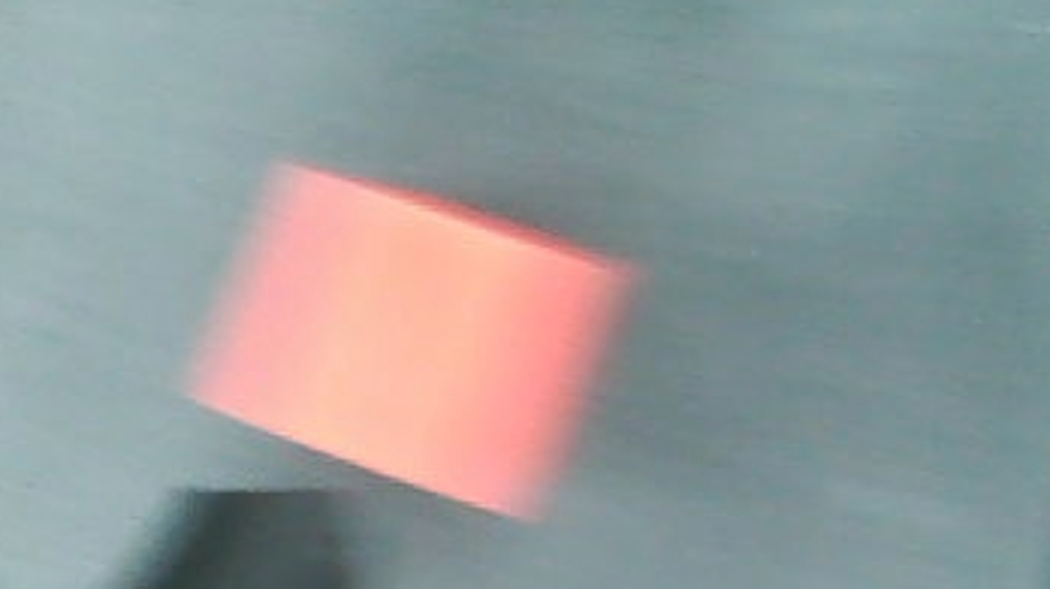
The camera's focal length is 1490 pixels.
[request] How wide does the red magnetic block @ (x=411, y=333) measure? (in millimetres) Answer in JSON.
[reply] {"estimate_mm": 35}
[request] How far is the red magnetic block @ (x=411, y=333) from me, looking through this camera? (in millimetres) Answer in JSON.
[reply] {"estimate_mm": 194}
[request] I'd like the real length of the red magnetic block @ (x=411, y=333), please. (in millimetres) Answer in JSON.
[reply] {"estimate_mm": 56}
